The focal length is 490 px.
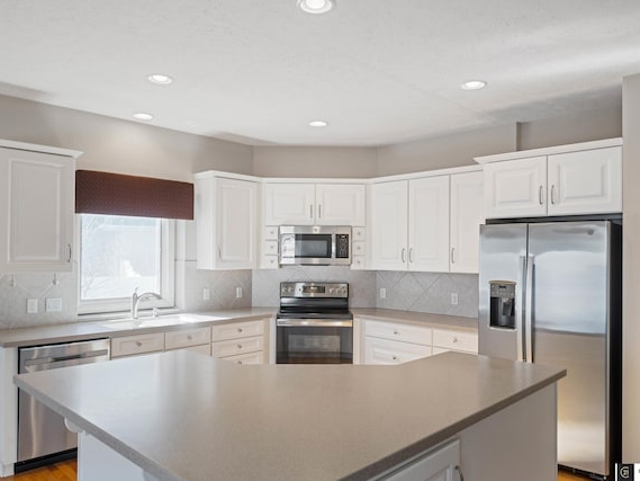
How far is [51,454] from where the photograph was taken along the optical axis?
10.7 feet

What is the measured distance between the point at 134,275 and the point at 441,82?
9.80 feet

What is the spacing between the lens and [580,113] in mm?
3794

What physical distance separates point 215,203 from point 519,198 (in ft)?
8.36

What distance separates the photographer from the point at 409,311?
483cm

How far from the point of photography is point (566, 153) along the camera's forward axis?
3.32 meters

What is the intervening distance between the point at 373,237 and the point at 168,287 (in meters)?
2.00

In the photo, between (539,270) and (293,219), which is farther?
(293,219)

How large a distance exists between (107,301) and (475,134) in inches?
137

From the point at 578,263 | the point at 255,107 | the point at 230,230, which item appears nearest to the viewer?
the point at 578,263

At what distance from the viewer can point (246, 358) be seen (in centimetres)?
435

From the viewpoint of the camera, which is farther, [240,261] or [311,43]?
[240,261]

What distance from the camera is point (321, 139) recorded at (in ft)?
15.6

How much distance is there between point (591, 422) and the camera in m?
3.07

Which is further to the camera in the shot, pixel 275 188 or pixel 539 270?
pixel 275 188

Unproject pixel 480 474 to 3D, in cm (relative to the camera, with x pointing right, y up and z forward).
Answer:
(56, -81, 169)

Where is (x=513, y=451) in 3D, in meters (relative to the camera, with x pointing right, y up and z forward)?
(0.74, -0.81, 1.88)

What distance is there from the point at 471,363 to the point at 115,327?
2.61 m

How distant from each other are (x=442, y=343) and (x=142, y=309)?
102 inches

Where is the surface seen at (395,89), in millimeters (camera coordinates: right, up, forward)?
(511, 1022, 3324)

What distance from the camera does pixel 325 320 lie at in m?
4.50

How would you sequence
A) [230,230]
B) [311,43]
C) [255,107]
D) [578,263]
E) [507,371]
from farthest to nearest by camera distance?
[230,230], [255,107], [578,263], [311,43], [507,371]

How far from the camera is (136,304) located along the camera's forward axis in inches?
156
